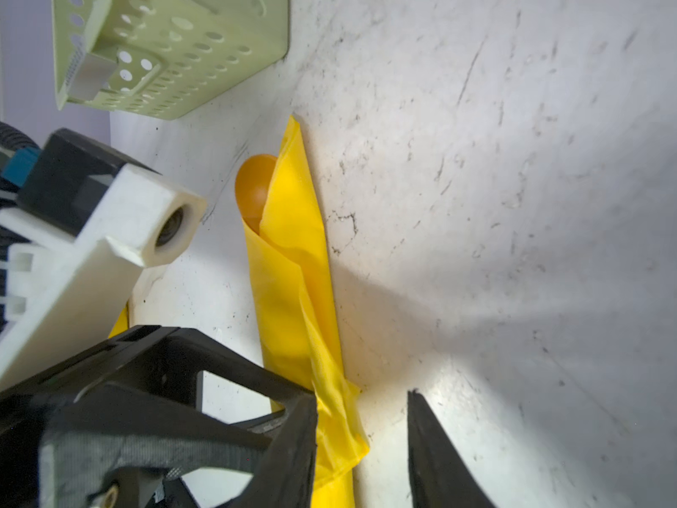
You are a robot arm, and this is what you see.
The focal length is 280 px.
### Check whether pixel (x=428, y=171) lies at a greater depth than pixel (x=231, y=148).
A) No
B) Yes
A) No

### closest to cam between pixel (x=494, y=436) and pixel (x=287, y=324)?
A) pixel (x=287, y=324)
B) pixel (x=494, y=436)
B) pixel (x=494, y=436)

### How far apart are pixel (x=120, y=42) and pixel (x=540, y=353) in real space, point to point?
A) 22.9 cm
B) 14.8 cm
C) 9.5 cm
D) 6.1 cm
A) 22.9 cm

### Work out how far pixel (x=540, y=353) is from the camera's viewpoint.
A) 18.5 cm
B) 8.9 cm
B) 8.9 cm

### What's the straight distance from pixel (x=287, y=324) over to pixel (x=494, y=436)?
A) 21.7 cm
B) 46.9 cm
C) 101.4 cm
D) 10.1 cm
D) 10.1 cm

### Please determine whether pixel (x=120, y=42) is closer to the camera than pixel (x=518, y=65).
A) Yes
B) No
B) No

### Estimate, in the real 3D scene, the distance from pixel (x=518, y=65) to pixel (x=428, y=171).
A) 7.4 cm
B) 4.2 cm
B) 4.2 cm

